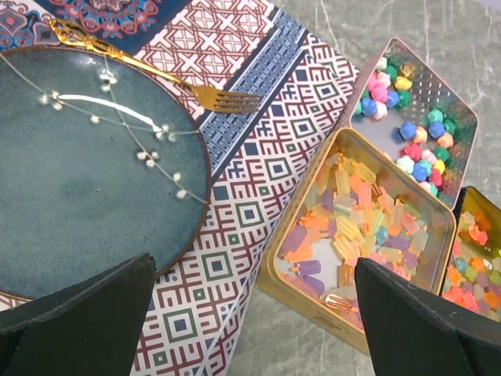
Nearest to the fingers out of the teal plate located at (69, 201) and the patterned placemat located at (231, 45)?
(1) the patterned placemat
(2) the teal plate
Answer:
(2)
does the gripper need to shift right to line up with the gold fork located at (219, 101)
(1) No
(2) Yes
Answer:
(1)
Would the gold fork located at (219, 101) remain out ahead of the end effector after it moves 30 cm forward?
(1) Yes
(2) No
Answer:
(2)
